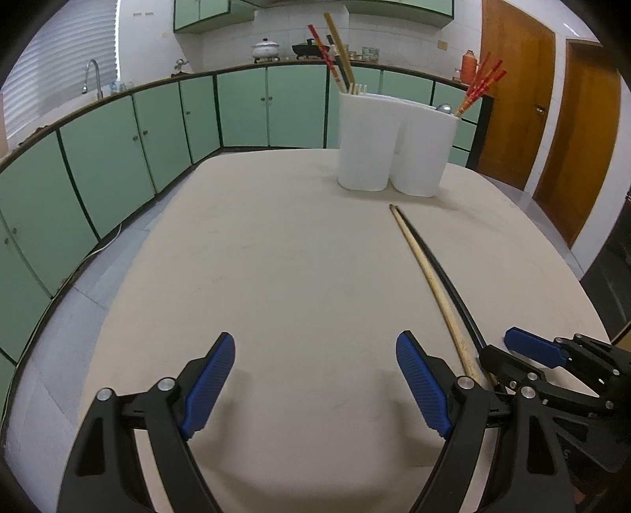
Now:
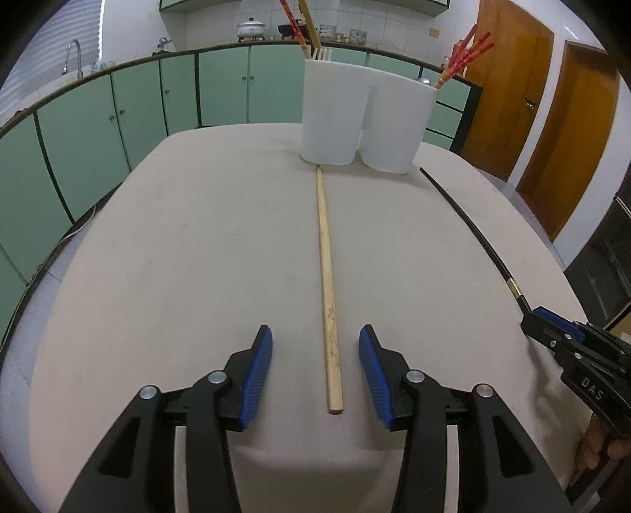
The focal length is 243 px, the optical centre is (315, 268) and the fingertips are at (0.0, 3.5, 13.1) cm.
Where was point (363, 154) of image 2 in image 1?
[394, 180]
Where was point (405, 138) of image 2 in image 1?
[432, 164]
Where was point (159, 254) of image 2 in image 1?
[223, 273]
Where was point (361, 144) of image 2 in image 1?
[392, 170]
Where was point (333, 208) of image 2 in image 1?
[373, 231]
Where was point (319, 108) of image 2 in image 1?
[355, 139]
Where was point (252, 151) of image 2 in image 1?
[293, 178]
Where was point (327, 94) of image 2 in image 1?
[363, 127]
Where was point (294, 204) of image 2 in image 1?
[339, 228]
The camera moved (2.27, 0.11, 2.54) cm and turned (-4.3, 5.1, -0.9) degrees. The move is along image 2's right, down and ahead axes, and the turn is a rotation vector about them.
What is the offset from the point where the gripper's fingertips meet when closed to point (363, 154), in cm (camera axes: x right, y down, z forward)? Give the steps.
In image 1: (394, 180)
Lens distortion: too large to triangulate
Depth by eye ≈ 26.8 cm
Right of the camera ≈ 5.9 cm
Down from the camera ≈ -13.8 cm
Offset = (right, down, depth) - fingertips = (5.9, -13.8, 26.8) - (0.0, 3.5, 13.1) = (5.9, -17.3, 13.7) cm
Would closing now pinch that exact spot? no
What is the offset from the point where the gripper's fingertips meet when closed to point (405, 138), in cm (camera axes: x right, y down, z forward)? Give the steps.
In image 1: (432, 164)
Lens distortion: too large to triangulate
Depth by eye ≈ 23.3 cm
Right of the camera ≈ 10.2 cm
Down from the camera ≈ -14.7 cm
Offset = (right, down, depth) - fingertips = (10.2, -14.7, 23.3) - (0.0, 3.5, 13.1) = (10.2, -18.2, 10.2) cm
Would closing now pinch that exact spot? no
